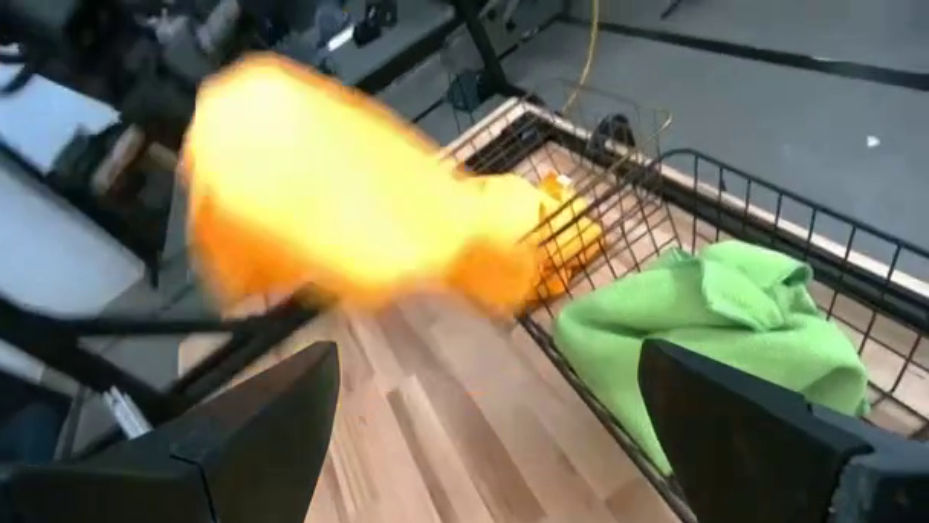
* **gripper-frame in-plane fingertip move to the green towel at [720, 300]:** 6.6 inches right, 2.8 inches down.
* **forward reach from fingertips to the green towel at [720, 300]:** 8.0 inches.
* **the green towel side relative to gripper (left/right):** Right.
